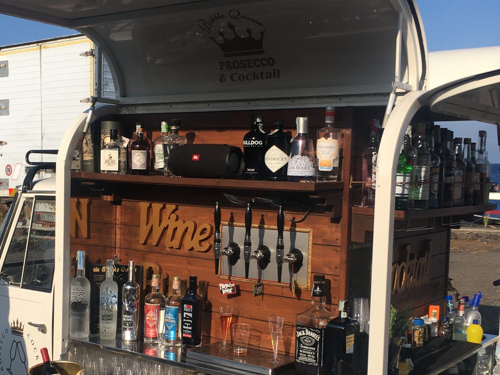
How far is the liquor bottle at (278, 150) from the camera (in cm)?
345.3
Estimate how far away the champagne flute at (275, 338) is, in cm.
359.8
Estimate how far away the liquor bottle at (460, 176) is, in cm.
377.7
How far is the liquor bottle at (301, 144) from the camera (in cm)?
324.0
